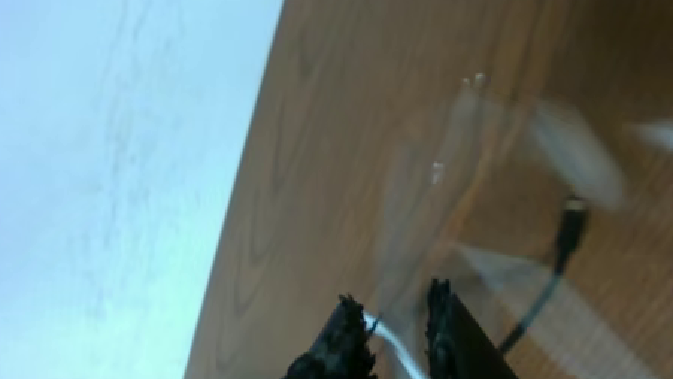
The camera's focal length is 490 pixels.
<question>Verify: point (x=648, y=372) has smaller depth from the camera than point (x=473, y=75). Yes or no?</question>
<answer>yes</answer>
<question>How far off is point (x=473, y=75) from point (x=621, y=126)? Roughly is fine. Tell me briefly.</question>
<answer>Estimated: 4 inches.</answer>
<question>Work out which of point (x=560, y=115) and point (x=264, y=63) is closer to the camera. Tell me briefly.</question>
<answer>Point (x=560, y=115) is nearer the lens.</answer>
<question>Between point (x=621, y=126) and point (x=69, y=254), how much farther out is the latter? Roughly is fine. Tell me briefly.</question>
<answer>That's about 15 inches.</answer>
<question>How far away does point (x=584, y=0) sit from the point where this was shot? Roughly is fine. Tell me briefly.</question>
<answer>That's 9 inches.</answer>
